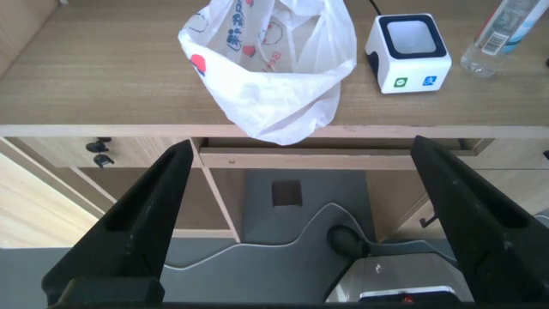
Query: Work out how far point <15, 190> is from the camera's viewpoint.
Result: 61.4 centimetres.
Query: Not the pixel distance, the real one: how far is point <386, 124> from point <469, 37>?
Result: 30.2 centimetres.
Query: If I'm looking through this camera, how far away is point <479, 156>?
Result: 51.0 centimetres.
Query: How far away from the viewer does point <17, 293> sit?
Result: 99.6 centimetres.
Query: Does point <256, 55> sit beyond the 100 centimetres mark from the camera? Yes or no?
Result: No.
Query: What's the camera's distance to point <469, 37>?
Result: 53.4 centimetres.
